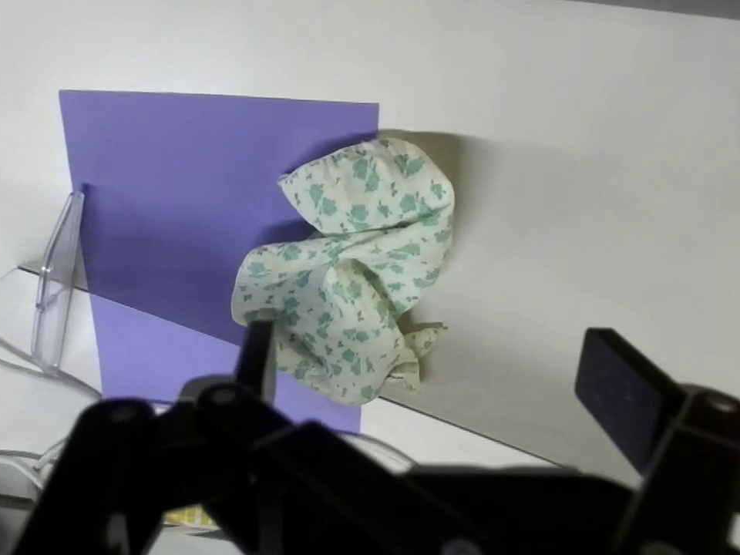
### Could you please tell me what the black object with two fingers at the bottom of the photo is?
A gripper

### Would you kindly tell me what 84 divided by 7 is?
12

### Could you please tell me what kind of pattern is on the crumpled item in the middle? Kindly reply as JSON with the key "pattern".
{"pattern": "floral"}

### So how far away from us is the point at (613, 116) in this picture in inches?
17.9 inches.

### Quick one: the point at (546, 294) nearer the lens than the point at (235, 51)? Yes or no?
No.

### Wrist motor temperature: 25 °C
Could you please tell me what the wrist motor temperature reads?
25 °C

### dist the point at (593, 175) to the point at (247, 371) in inches?
16.4 inches.

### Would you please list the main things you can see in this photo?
Cloth, purple sheet, clear plastic object, cables, black gripper

### am i right that the point at (134, 415) is further from camera than the point at (469, 121)
Yes or no?
No.

